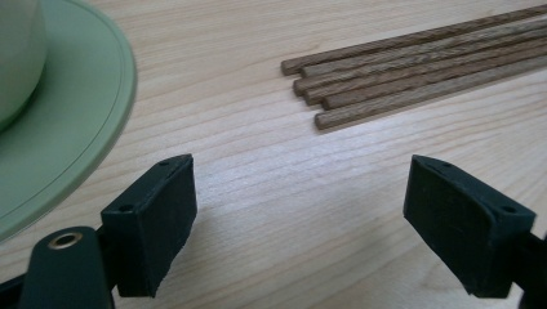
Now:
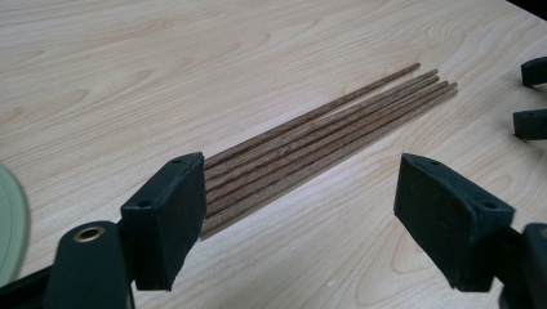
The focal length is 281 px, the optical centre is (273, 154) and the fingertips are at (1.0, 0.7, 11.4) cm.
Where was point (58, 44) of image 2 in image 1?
out of view
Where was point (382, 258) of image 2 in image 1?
out of view
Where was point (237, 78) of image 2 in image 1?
out of view
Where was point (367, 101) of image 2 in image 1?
[525, 24]
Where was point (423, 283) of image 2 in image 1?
out of view
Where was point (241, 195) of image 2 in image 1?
[373, 92]
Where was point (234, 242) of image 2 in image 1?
[358, 143]
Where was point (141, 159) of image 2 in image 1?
[252, 42]
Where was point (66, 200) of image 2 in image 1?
[172, 67]
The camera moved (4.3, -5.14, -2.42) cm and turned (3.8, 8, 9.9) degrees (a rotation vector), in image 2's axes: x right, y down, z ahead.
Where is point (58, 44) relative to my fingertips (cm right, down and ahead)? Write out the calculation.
Same point in image 1: out of view, so can't triangulate
Depth ≈ 23.8 cm
Right of the camera ≈ -18.4 cm
Down from the camera ≈ -9.5 cm
Offset = (right, down, depth) - fingertips = (-18.4, -9.5, 23.8) - (1.0, 0.7, 11.4) = (-19.4, -10.2, 12.4) cm
Between the fingers? no
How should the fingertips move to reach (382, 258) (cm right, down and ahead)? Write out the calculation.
Same point in image 1: out of view, so can't triangulate
Depth ≈ 16.1 cm
Right of the camera = (x - centre x) × depth / focal length = (382 - 273) × 16.1 / 281 = 6.2 cm
Down from the camera = (y - centre y) × depth / focal length = (258 - 154) × 16.1 / 281 = 6.0 cm
Offset = (right, down, depth) - fingertips = (6.2, 6.0, 16.1) - (1.0, 0.7, 11.4) = (5.2, 5.3, 4.7) cm
Between the fingers? no
